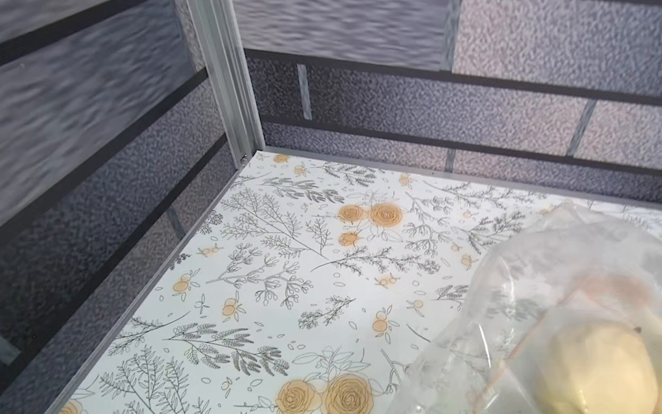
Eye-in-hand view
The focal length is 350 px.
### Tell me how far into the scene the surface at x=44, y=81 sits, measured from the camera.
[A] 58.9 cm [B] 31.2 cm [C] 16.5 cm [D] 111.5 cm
[B]

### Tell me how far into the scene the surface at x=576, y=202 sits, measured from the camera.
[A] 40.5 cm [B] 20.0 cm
[A]

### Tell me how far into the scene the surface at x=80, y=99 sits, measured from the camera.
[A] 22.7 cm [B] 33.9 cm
[B]

